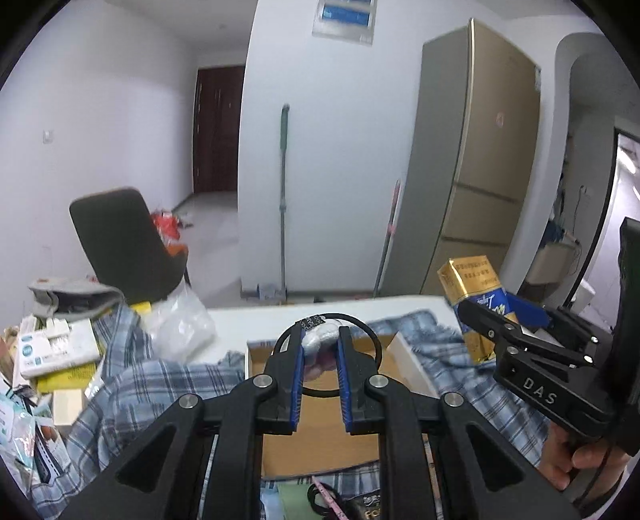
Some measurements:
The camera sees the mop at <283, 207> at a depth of 128 centimeters.
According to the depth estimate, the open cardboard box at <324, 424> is 27 centimeters from the camera.
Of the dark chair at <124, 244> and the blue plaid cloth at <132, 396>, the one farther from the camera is the dark chair.
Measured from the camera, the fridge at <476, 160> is 80 centimeters away.
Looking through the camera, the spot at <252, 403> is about 6 centimeters away.
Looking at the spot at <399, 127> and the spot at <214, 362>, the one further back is the spot at <399, 127>.
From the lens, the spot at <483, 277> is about 17 centimeters away.
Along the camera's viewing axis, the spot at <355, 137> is 116 centimeters out.
